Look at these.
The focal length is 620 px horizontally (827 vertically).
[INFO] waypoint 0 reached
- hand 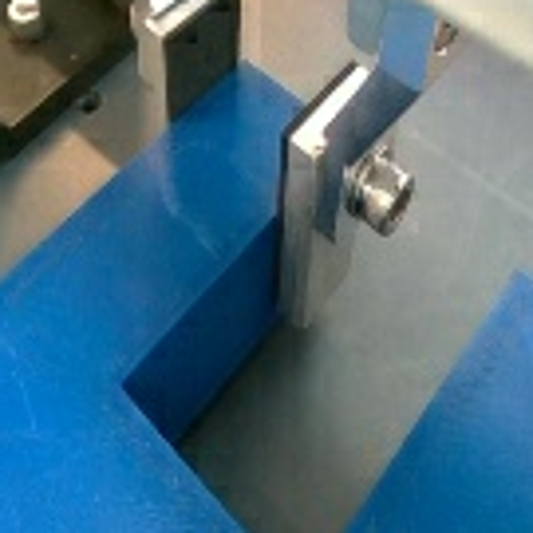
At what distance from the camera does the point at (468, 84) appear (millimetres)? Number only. 205
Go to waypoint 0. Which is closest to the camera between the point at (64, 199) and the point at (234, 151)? point at (234, 151)
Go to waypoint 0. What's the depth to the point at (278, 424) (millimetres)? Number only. 141
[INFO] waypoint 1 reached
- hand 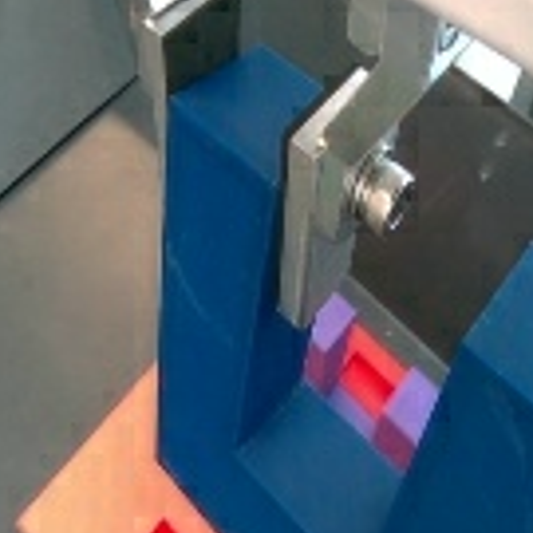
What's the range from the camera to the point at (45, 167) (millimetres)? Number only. 552
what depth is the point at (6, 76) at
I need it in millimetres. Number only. 537
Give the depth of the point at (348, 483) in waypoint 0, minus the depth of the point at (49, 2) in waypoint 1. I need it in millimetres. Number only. -427
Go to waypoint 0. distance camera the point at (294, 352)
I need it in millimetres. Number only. 151
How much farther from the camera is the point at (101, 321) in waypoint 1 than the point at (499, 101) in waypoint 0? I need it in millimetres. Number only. 280
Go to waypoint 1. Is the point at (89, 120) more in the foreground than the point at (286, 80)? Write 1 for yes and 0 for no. 0
